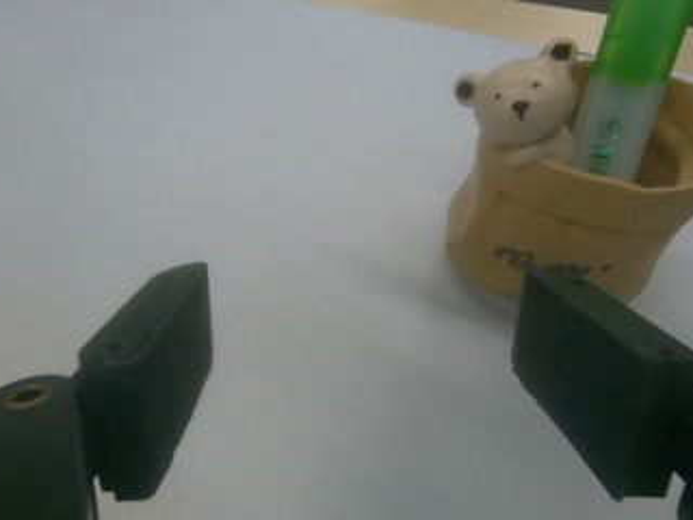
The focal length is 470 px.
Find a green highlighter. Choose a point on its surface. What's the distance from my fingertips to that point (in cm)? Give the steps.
Where the fingertips would meet: pixel (357, 287), depth ≈ 11.2 cm
Green highlighter: pixel (633, 87), depth ≈ 16.0 cm
Ahead = object depth - fingertip depth = 16.0 - 11.2 = 4.8 cm
Right of the fingertips ≈ 9.8 cm
Down from the fingertips ≈ -6.5 cm
Straight-line distance = √(ahead² + right² + down²) = √(4.8² + 9.8² + (-6.5)²) = 12.7 cm
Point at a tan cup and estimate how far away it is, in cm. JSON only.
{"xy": [596, 204], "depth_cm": 14.9}
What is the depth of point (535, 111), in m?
0.136
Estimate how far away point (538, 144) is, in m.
0.145
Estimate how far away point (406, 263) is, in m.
0.228
